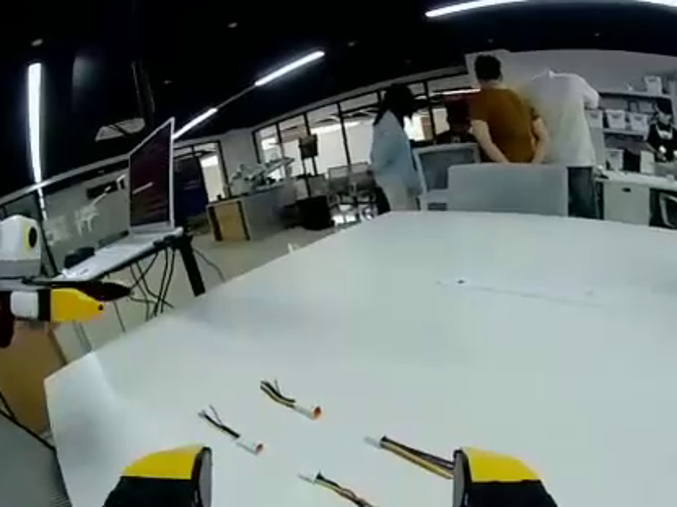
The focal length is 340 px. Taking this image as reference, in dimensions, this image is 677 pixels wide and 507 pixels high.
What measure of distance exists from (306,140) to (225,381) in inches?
189.44

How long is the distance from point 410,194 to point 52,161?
536.3cm

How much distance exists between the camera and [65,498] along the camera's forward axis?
7.49 inches

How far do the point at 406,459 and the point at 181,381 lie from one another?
299 mm

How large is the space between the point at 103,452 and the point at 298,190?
537.1 centimetres

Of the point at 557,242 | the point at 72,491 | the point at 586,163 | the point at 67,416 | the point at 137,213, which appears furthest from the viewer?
the point at 586,163

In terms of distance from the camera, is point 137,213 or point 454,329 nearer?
point 454,329

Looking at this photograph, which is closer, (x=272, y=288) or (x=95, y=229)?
(x=272, y=288)

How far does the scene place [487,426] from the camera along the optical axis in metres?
0.24

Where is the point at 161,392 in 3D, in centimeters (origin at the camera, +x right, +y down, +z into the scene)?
(-21.9, 16.6, 35.9)

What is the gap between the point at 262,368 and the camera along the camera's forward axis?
1.267 feet

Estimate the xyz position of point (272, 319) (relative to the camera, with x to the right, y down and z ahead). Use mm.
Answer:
(-103, 102, 524)

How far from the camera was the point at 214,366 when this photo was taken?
0.41 m

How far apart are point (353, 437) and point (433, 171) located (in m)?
2.26

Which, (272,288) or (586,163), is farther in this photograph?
(586,163)

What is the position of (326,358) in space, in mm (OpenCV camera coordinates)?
(-14, 122, 388)

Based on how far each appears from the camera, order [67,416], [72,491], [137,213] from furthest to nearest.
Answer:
[137,213], [67,416], [72,491]

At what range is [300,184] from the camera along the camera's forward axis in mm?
5481

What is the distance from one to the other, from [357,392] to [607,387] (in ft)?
0.83

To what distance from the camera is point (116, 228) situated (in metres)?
5.01

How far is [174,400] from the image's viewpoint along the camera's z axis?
34.1cm

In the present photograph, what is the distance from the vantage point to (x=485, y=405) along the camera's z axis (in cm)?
26.1

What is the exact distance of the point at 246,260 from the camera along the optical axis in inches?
152.17
